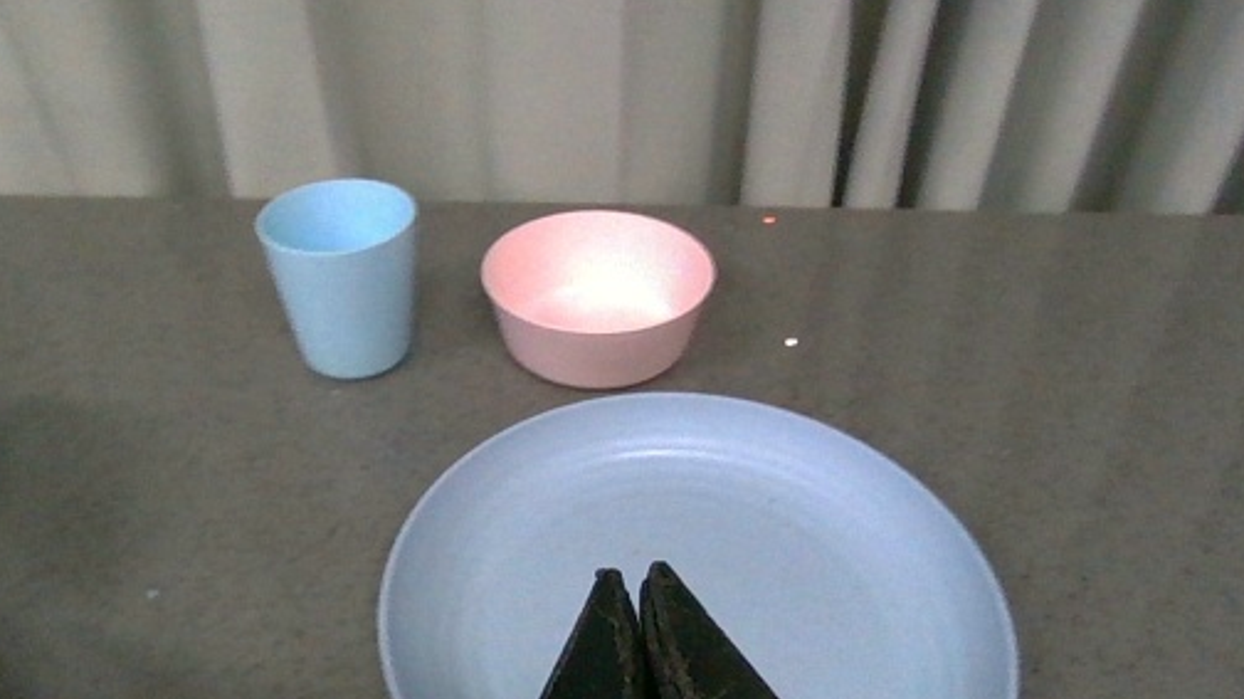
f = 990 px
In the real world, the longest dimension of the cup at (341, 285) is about 102 mm.
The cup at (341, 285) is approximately 67 mm in width.
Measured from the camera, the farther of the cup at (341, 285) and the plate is the cup.
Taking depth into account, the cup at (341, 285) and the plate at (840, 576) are 255 mm apart.
